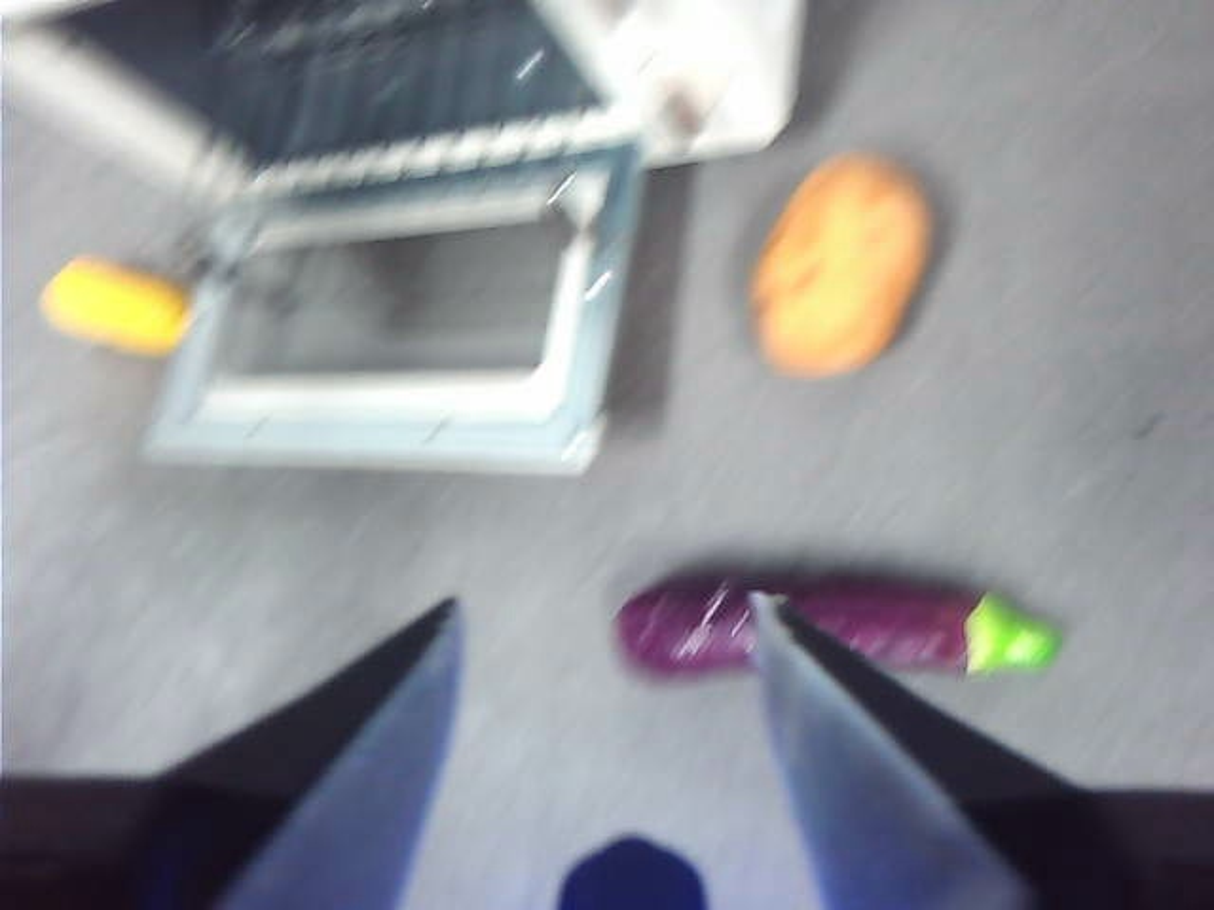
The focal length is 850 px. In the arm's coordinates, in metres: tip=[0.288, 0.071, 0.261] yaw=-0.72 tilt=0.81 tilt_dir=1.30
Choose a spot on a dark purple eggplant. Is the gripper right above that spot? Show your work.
Dark purple eggplant: pixel (886, 622)
Where the gripper would land: (868, 707)
Offset right in the picture: about 0.015 m
Offset up in the picture: about 0.029 m
Picture right, in the arm's axes = (cos(yaw), sin(yaw)) = (cos(-0.72), sin(-0.72)) = (0.752, -0.659)
Picture up, in the arm's axes = (-sin(yaw), cos(yaw)) = (0.659, 0.752)
Move = offset right * picture right + offset up * picture up = 0.015 * (0.752, -0.659) + 0.029 * (0.659, 0.752) = (0.030, 0.012) m
Target = tip + move = (0.288, 0.071) + (0.030, 0.012) = (0.318, 0.083) m
Distance to move = sqrt(0.030^2 + 0.012^2) = 0.032 m
Lined up (within 0.02 m)? 0.032 >= 0.02, so no
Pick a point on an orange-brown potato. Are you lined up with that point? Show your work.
Orange-brown potato: pixel (839, 262)
Where the gripper would land: (868, 707)
Offset right in the picture: about 0.013 m, after correcting for the viewing angle (in raw pixels, the point is left of the landing spot)
Offset up in the picture: about 0.168 m
Picture right, in the arm's axes = (cos(yaw), sin(yaw)) = (cos(-0.72), sin(-0.72)) = (0.752, -0.659)
Picture up, in the arm's axes = (-sin(yaw), cos(yaw)) = (0.659, 0.752)
Move = offset right * picture right + offset up * picture up = 0.013 * (0.752, -0.659) + 0.168 * (0.659, 0.752) = (0.120, 0.118) m
Target = tip + move = (0.288, 0.071) + (0.120, 0.118) = (0.408, 0.189) m
Distance to move = sqrt(0.120^2 + 0.118^2) = 0.168 m
Lined up (within 0.02 m)? 0.168 >= 0.02, so no
